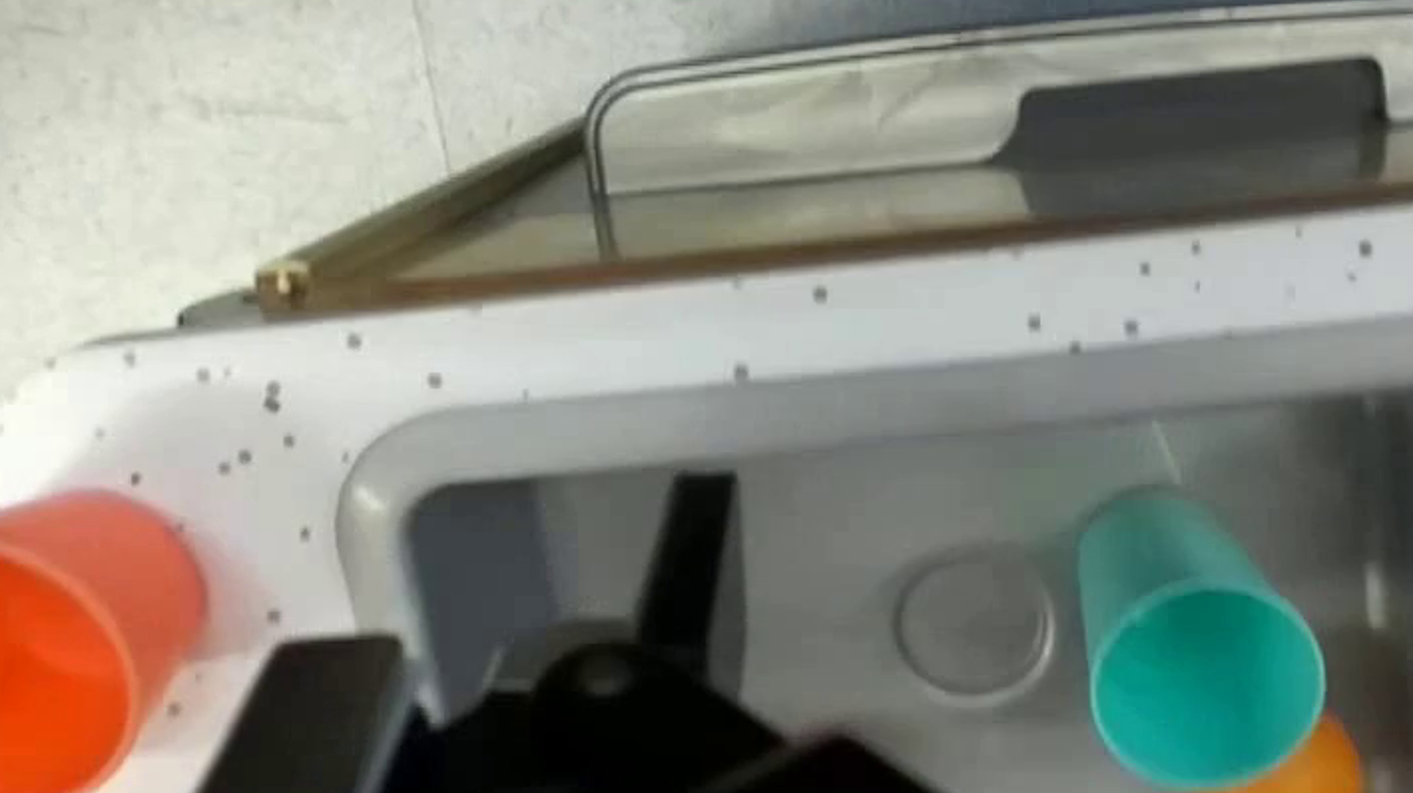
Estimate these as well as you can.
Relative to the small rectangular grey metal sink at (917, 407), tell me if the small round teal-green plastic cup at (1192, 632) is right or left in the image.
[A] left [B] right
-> B
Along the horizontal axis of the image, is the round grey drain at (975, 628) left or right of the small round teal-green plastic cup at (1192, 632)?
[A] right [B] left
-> B
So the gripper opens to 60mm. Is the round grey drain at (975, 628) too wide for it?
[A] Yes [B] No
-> B
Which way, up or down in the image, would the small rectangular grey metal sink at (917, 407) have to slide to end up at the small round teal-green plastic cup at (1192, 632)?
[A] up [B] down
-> B
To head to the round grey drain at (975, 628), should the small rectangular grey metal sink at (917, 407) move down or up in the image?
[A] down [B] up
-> A
